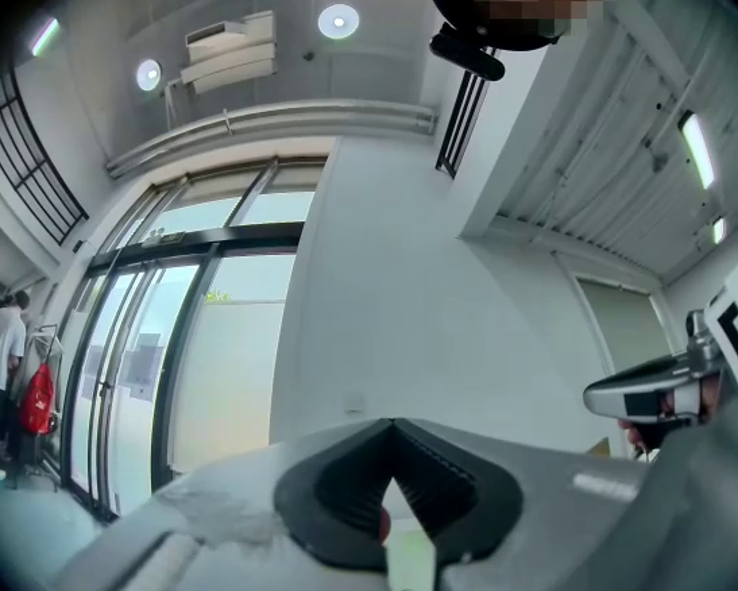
- the point at 455,333 or the point at 416,250 farther away: the point at 416,250
- sensor-to-point at 436,217 distance: 1.582 metres
- the point at 416,250 ↔ the point at 436,217 distance: 0.463 metres
- deeper of the point at 517,273 and the point at 410,300: the point at 517,273
- distance from the point at 414,391 to the point at 455,333: 0.394 metres
- larger camera distance the point at 414,391 or the point at 505,174: the point at 505,174
